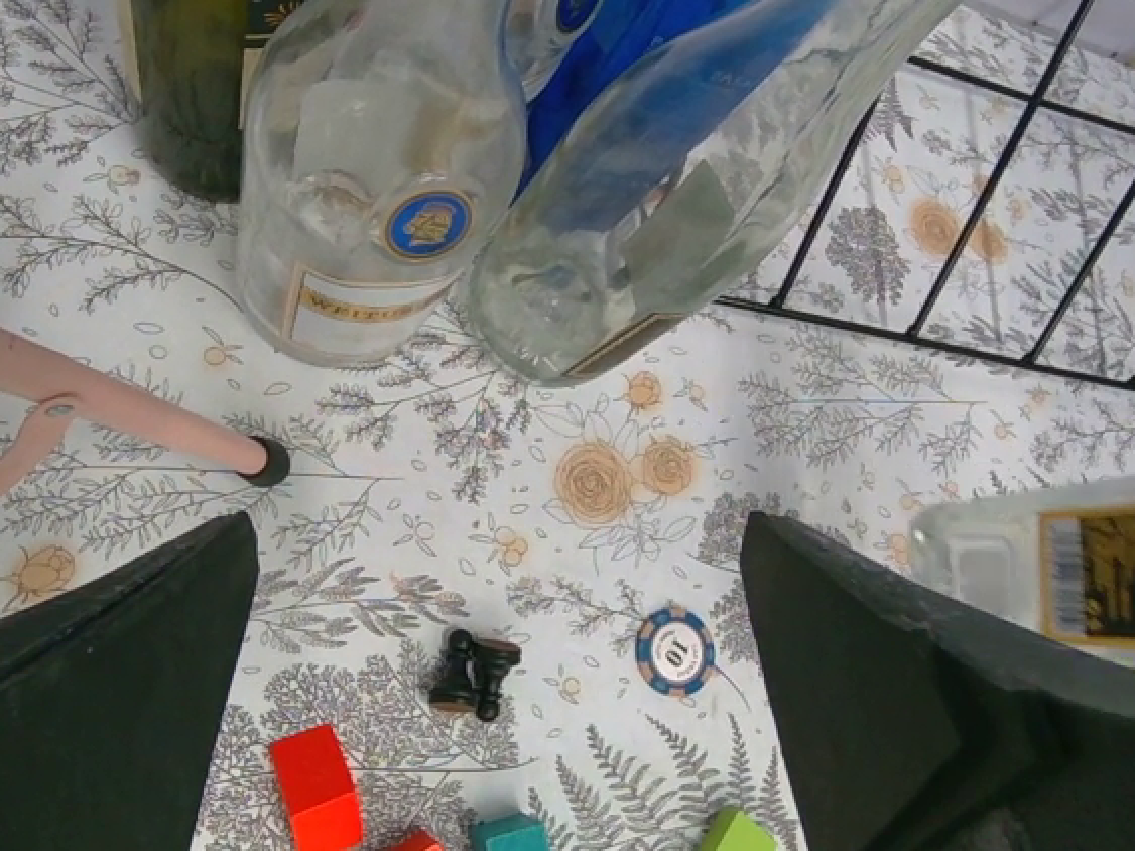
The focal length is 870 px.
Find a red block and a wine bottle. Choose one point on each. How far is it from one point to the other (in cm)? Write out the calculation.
Red block: pixel (321, 799), depth ≈ 32.0 cm
Wine bottle: pixel (587, 283), depth ≈ 32.5 cm
Difference in the image plane ≈ 21.6 cm
Depth difference = 32.5 - 32.0 = 0.5 cm
Distance = √(difference in the image plane² + depth difference²) = √(21.6² + 0.5²) = 21.6 cm
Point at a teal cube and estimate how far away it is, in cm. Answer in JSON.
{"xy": [511, 839], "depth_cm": 33.7}
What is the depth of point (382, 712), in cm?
35.6
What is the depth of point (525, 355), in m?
0.390
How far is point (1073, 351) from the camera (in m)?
0.542
